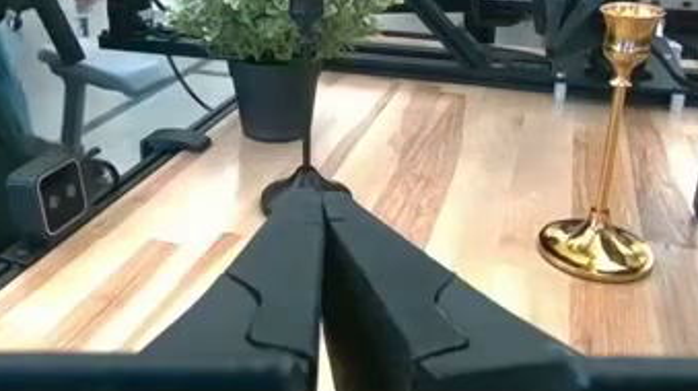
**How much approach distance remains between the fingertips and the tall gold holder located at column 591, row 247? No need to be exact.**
25 cm

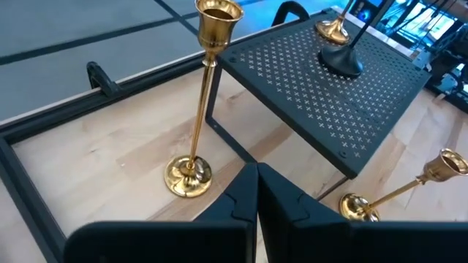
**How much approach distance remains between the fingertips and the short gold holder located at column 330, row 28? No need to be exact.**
36 cm

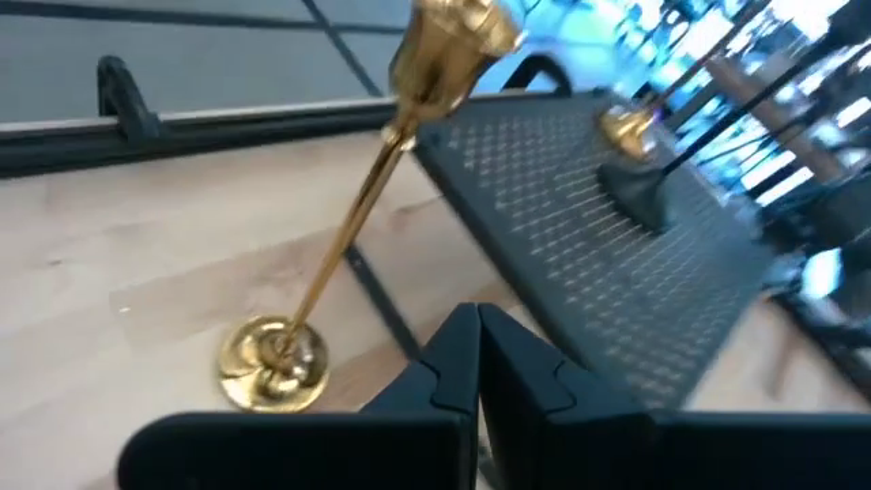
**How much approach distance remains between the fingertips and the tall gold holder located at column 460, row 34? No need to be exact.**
2 cm

